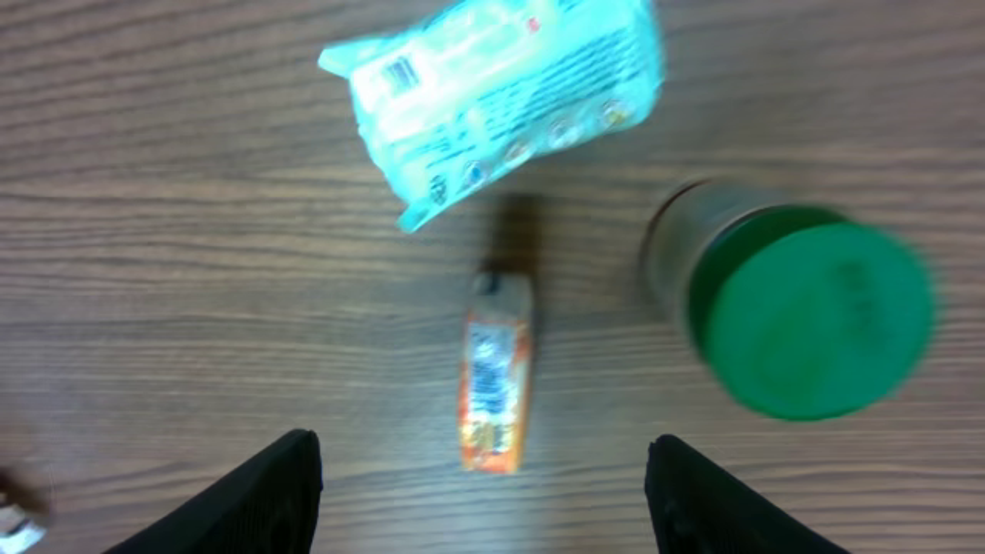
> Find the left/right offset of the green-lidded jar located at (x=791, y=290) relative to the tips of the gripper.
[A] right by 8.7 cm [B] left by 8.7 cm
A
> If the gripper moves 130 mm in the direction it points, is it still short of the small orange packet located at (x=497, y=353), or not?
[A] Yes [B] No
B
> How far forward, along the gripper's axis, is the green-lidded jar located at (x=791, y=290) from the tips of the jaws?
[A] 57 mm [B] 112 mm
A
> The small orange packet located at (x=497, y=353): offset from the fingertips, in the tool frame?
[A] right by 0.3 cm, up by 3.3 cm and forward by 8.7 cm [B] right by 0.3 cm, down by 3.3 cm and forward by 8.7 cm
B
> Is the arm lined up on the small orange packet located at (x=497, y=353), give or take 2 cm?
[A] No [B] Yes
A
